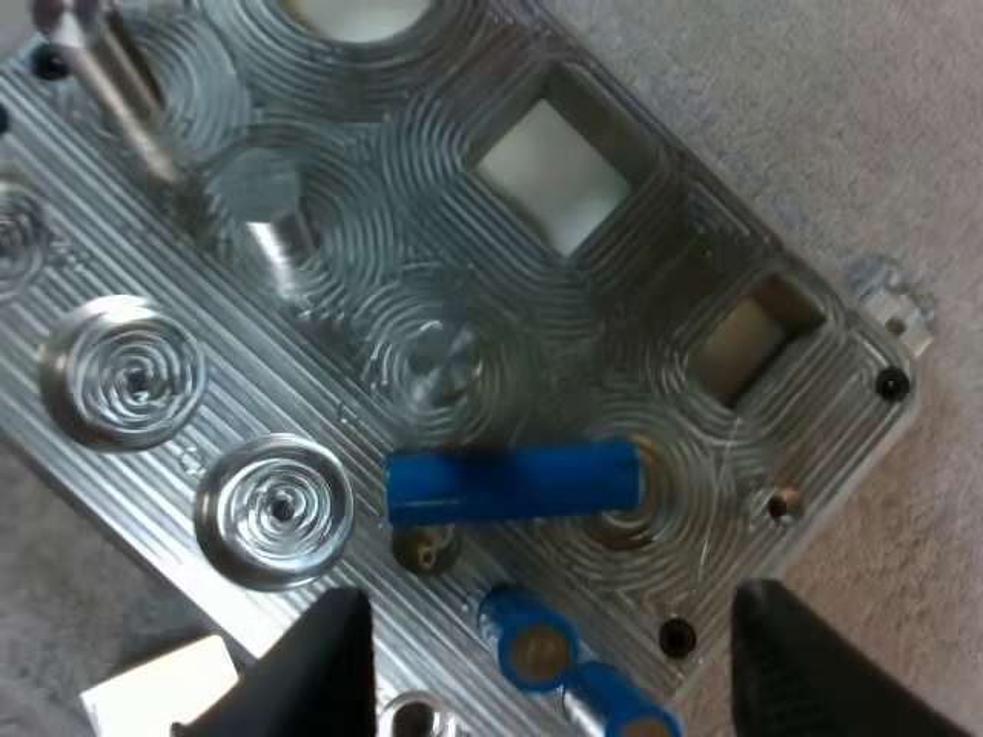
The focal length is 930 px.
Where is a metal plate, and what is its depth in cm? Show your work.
Pixel: (592, 337)
Edge pixels: (167, 578), (609, 73)
Span in the image = √((609 − 167)² + (578 − 73)²) = 671 px
Real span ≈ 18.0 cm
Distance = focal length × real span / span in the image = 930 × 18.0 / 671 = 24.9 cm
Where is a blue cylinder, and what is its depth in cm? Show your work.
Pixel: (435, 490)
Edge pixels: (387, 491), (641, 477)
Span in the image = √((641 − 387)² + (491 − 477)²) = 254 px
Real span ≈ 6.4 cm
Distance = focal length × real span / span in the image = 930 × 6.4 / 254 = 23.4 cm
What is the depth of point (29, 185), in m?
0.240
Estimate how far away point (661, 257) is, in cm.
26.2
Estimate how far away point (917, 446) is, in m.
0.328
